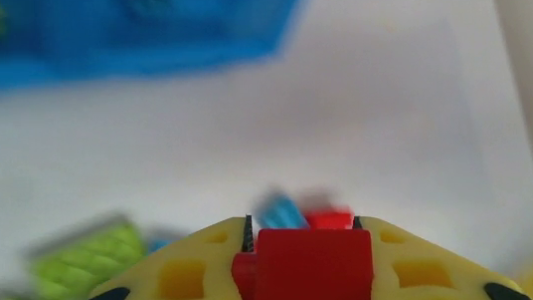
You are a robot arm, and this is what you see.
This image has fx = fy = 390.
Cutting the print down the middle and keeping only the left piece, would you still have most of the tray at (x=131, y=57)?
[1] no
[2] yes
2
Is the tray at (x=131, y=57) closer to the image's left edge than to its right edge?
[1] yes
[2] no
1
